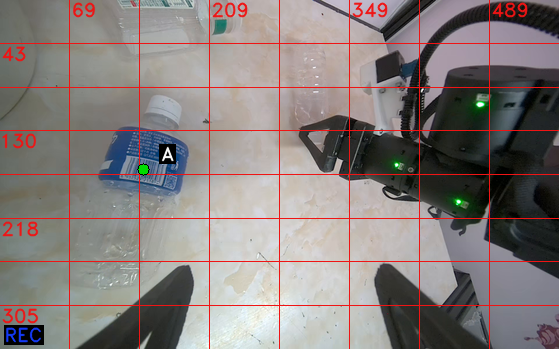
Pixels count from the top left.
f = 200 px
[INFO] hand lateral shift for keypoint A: left: 0.114 metres
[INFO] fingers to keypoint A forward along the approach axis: 0.083 metres
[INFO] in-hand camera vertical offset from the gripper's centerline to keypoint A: up: 0.013 metres
